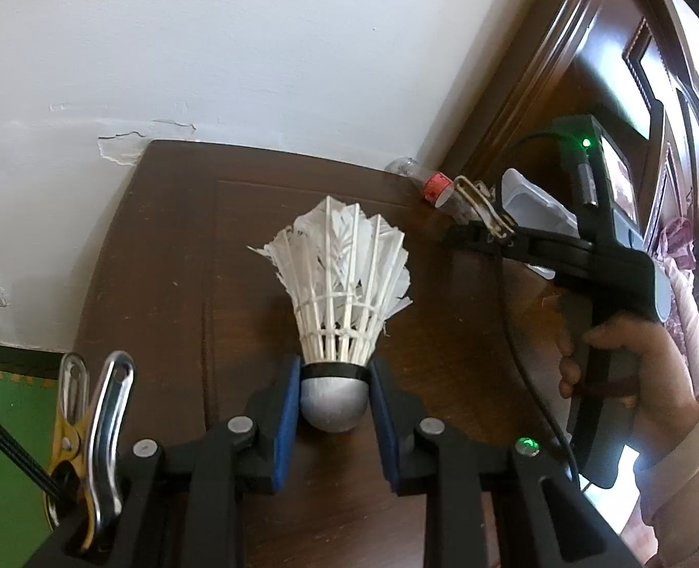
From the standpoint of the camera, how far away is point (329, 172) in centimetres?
26.8

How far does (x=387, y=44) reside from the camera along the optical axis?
0.209m

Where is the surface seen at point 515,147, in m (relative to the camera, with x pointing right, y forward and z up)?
(0.181, 0.284, 0.146)

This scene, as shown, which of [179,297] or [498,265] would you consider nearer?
[179,297]

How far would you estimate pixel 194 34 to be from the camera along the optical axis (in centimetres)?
16.0

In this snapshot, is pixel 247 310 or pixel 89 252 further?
pixel 89 252

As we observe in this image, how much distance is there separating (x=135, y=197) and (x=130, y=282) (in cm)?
7.3

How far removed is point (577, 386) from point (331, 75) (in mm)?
288

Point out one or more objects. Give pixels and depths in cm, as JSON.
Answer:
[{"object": "white feather shuttlecock", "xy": [343, 283], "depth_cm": 11.3}, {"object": "dark wooden table", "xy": [165, 293], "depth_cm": 13.1}]

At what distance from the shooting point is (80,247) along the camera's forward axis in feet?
0.846

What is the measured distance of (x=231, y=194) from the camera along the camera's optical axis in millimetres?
198

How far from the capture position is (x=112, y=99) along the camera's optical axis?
170mm

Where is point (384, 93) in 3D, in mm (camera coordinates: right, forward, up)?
(34, 246, 170)

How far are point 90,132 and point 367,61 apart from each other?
0.248 m

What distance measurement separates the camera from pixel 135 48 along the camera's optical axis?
0.483ft

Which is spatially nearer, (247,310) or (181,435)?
(181,435)

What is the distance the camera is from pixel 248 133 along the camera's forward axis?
0.243m

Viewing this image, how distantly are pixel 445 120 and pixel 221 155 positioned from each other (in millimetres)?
218
